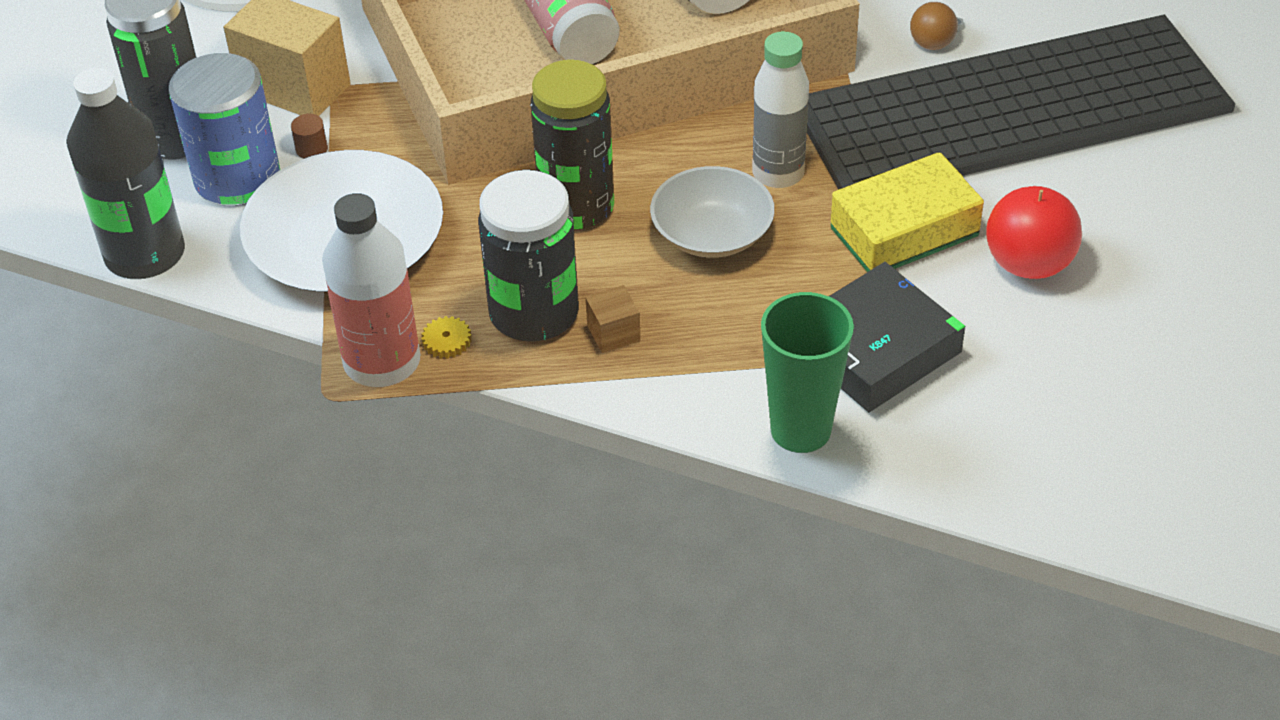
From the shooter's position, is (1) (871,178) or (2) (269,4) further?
(2) (269,4)

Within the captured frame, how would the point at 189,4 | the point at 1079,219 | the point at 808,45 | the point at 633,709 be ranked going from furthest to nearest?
1. the point at 633,709
2. the point at 189,4
3. the point at 808,45
4. the point at 1079,219

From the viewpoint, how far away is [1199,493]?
1417 mm

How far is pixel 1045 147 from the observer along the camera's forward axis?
164.9 cm

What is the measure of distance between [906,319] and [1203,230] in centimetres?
28.7

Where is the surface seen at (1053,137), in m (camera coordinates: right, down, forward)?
(0.350, -0.188, 1.655)

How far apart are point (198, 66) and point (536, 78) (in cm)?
28.6

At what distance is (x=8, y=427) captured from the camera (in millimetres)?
2617

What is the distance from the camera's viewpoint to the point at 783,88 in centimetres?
156.5

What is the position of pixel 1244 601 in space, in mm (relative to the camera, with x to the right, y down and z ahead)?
(419, 167, 1353)

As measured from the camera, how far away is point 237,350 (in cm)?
270.2

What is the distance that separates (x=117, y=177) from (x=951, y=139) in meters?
0.683

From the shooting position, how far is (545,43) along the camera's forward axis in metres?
1.771

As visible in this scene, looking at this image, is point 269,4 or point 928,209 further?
point 269,4

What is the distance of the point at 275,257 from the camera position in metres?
1.583

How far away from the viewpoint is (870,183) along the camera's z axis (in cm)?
158.3

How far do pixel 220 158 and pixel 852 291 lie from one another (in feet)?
1.727
